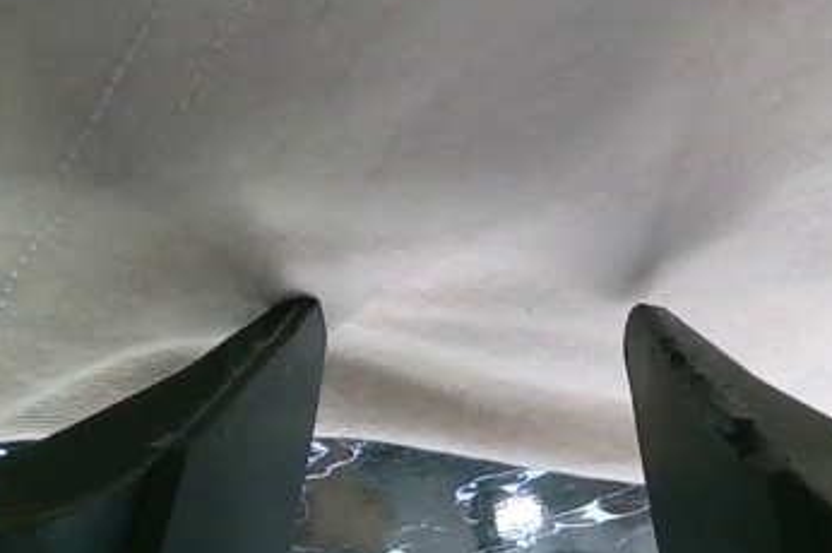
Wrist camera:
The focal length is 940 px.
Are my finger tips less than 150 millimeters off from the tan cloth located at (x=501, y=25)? yep
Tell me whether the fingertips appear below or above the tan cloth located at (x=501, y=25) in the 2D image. below
